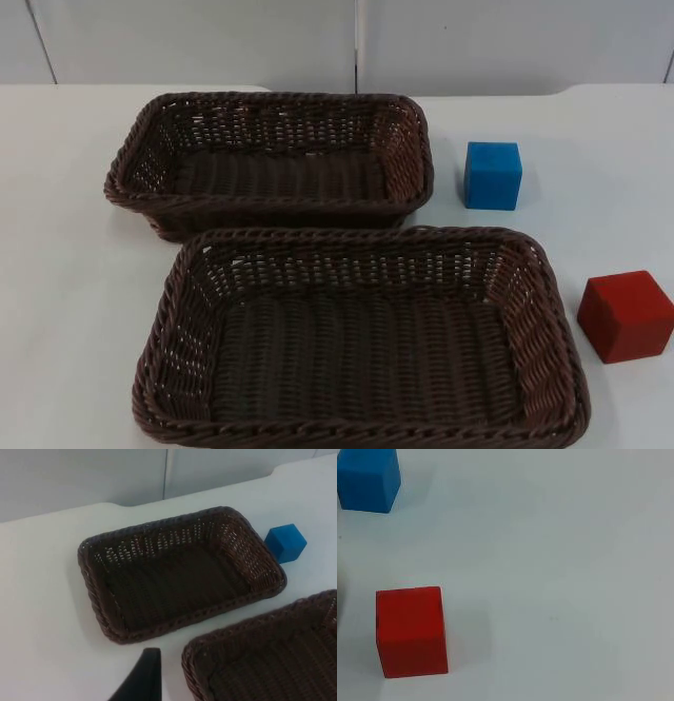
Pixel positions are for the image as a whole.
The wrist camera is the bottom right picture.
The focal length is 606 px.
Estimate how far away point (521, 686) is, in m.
0.456
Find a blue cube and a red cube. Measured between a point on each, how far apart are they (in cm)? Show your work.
Blue cube: pixel (366, 474), depth ~ 55.7 cm
Red cube: pixel (411, 632), depth ~ 43.3 cm
Offset across the image ~ 14.8 cm
Depth offset = 55.7 - 43.3 = 12.4 cm
Distance = sqrt(offset across the image**2 + depth offset**2) = sqrt(14.8**2 + 12.4**2) = 19.3 cm
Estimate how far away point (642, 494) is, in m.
0.587
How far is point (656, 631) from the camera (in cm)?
48.1
